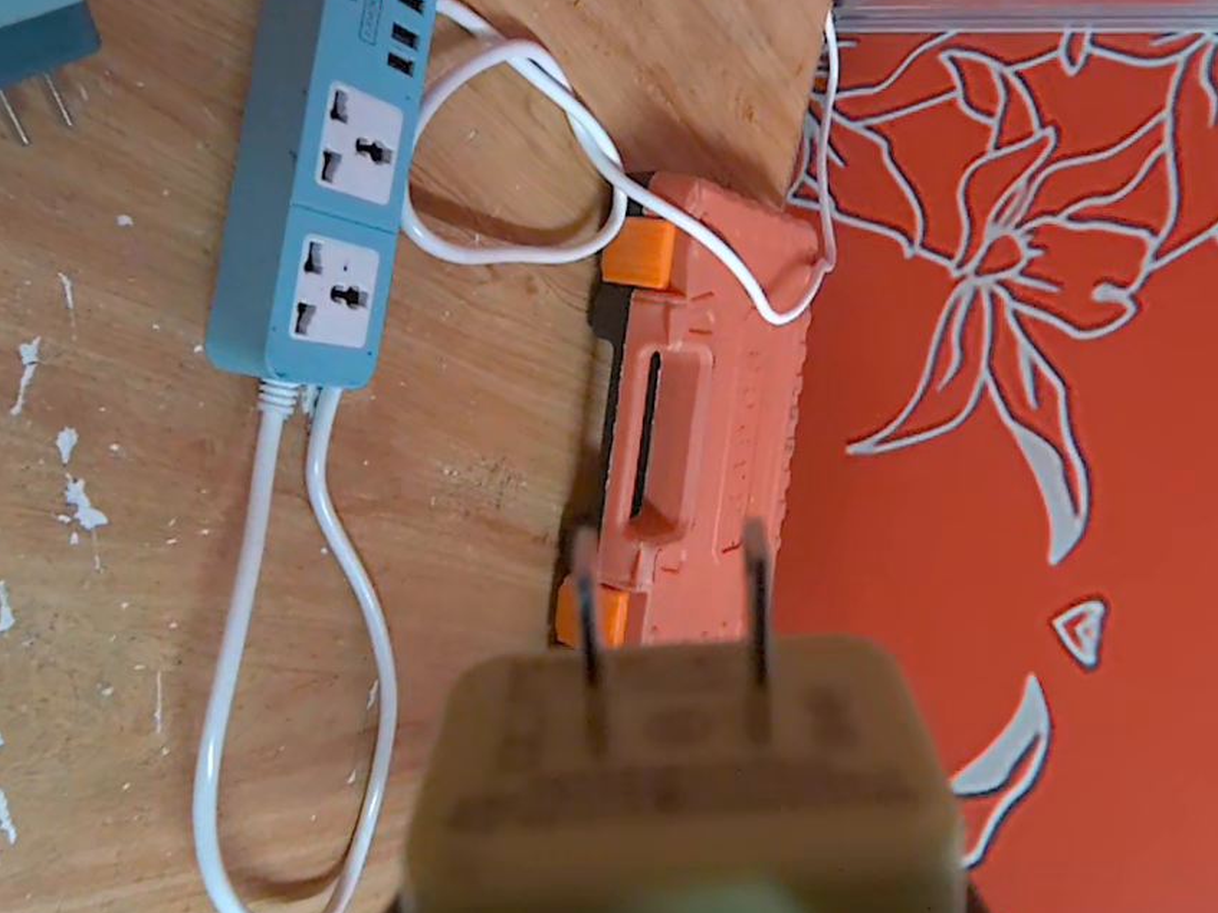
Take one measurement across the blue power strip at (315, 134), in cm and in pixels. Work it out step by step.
Actual size: about 5.6 cm
Edges: (244, 123), (411, 151)
Size in pixels = sqrt((411 - 244)^2 + (151 - 123)^2) = 169 px
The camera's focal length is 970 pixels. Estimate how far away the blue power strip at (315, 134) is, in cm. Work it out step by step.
Distance from the camera = focal length * actual size / size in pixels = 970 * 5.6 / 169 = 32.1 cm
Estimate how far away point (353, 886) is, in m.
0.42
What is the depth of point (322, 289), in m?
0.33
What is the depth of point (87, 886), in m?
0.32
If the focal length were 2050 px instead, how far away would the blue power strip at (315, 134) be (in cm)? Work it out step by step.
Distance from the camera = focal length * actual size / size in pixels = 2050 * 5.6 / 169 = 67.9 cm
